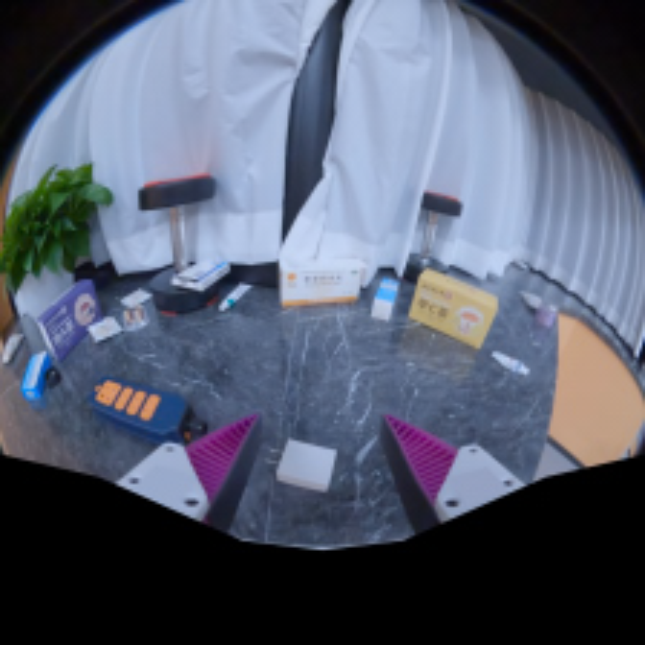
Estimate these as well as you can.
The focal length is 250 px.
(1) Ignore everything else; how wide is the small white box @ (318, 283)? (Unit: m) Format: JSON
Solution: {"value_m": 0.084}
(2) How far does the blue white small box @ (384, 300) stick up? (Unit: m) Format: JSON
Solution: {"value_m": 0.042}
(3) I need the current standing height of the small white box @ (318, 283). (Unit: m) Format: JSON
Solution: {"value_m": 0.078}
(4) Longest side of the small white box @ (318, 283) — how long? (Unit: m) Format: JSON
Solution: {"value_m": 0.173}
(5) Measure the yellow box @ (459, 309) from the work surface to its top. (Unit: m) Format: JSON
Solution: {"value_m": 0.099}
